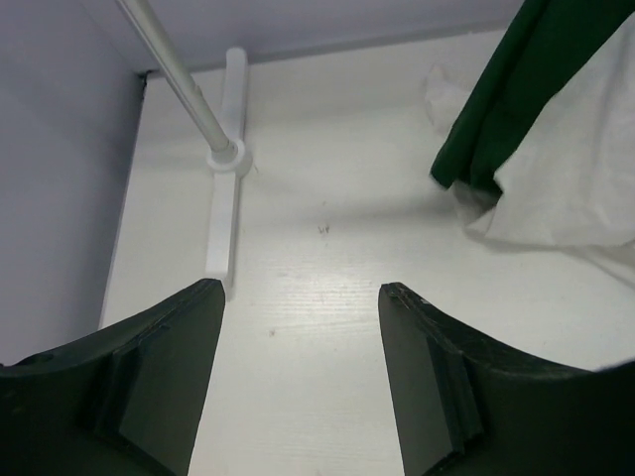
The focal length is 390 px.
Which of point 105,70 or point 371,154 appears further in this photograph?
point 105,70

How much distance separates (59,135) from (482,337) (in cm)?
55.9

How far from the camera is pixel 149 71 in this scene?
25.69 inches

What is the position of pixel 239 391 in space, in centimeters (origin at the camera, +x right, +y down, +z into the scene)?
(-8.1, 16.2, 42.5)

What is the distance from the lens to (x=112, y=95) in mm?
595

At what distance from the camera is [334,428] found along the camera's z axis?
39.5 centimetres

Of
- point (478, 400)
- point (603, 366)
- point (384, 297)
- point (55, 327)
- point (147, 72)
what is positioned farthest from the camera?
point (147, 72)

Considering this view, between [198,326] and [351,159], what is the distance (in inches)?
16.45

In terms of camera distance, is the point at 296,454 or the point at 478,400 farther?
the point at 296,454

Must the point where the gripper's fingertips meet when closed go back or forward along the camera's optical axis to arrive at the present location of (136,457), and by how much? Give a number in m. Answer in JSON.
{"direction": "back", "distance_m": 0.069}

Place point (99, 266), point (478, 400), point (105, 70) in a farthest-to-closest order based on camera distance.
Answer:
point (105, 70) → point (99, 266) → point (478, 400)

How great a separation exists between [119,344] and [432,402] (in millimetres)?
68

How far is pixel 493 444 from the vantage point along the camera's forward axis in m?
0.061

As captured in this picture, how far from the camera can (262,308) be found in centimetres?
45.4

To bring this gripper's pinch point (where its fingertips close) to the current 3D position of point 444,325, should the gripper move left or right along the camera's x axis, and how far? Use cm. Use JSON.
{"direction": "right", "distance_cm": 3.8}

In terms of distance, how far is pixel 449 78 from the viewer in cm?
52.4

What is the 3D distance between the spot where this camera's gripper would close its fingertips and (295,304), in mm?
305

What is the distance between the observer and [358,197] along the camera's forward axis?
48.4 centimetres

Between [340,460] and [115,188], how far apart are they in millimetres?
483

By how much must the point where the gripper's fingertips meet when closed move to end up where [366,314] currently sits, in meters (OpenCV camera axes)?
(0.064, 0.061, 0.281)

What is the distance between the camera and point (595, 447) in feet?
0.133

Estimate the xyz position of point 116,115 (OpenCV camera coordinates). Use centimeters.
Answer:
(-30.7, -20.0, 59.8)

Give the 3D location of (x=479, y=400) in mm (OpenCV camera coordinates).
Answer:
(26, 24, 60)

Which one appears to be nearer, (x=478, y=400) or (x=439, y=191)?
(x=478, y=400)

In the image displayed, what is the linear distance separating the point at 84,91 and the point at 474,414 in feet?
2.076

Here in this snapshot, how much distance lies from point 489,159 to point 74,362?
0.379 meters

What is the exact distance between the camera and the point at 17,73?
0.434 metres
